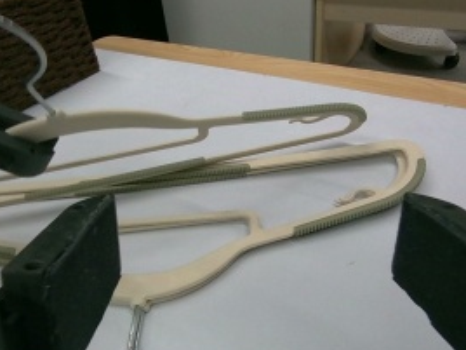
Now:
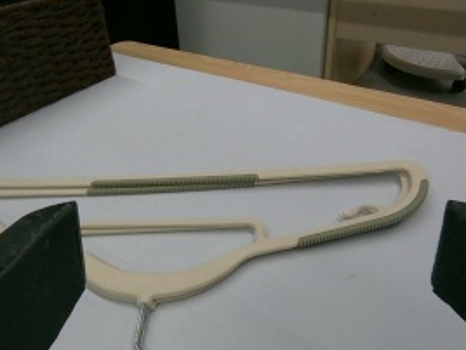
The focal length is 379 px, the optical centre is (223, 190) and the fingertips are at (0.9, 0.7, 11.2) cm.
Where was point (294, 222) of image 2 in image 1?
[289, 210]
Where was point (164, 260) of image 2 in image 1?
[157, 259]
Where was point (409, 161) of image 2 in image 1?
[404, 140]
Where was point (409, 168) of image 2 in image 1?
[405, 147]
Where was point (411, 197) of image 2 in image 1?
[408, 178]
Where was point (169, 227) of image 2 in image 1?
[160, 224]
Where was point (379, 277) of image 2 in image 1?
[380, 262]
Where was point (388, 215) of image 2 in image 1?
[385, 197]
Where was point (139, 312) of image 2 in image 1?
[133, 315]
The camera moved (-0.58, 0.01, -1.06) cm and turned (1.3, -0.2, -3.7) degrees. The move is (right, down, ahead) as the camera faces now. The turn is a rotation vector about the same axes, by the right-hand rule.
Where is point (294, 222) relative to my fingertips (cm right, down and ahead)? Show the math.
Same point in image 1: (289, 210)
Lens distortion: small
With the camera's turn undone = (289, 210) rotated by (-1.3, 0.2, 3.7) degrees = (289, 223)
Parallax in x = 289 - 294 = -5 px, too small to triangulate
Estimated depth ~ 29.2 cm
Right of the camera = (x - centre x) * depth / focal length = (294 - 223) * 29.2 / 379 = 5.5 cm
Down from the camera = (y - centre y) * depth / focal length = (222 - 190) * 29.2 / 379 = 2.5 cm
Offset = (right, down, depth) - fingertips = (5.5, 2.5, 29.2) - (0.9, 0.7, 11.2) = (4.6, 1.8, 18.0) cm
Between the fingers? no
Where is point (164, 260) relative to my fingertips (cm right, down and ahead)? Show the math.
Same point in image 1: (157, 259)
Lens distortion: small, but the point shifts too little to triangulate reliably
Estimated depth ~ 27.1 cm
Right of the camera = (x - centre x) * depth / focal length = (164 - 223) * 27.1 / 379 = -4.2 cm
Down from the camera = (y - centre y) * depth / focal length = (260 - 190) * 27.1 / 379 = 5.0 cm
Offset = (right, down, depth) - fingertips = (-4.2, 5.0, 27.1) - (0.9, 0.7, 11.2) = (-5.1, 4.3, 15.9) cm
Between the fingers? no
